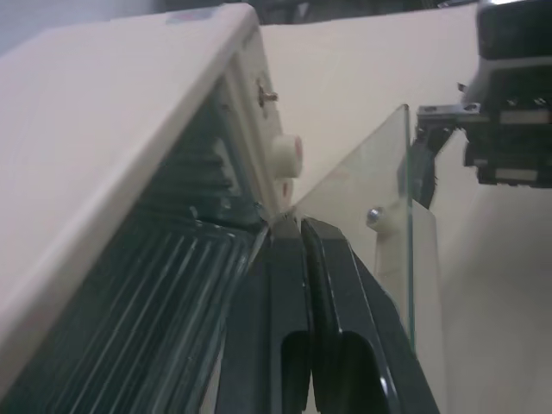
Prompt: depth of point (319, 369)
Options: 0.06 m | 0.13 m | 0.26 m | 0.54 m
Response: 0.06 m

Prompt: What distance separates point (170, 235) from the camera?
Options: 0.64 m | 0.32 m
Response: 0.32 m

Prompt: Which of point (247, 279) and point (197, 256) is at the greater distance from the camera?
Options: point (197, 256) | point (247, 279)
Response: point (197, 256)

Prompt: Give me the direct distance from point (310, 353) to point (247, 279). Roughly is fine.
Response: 0.02 m

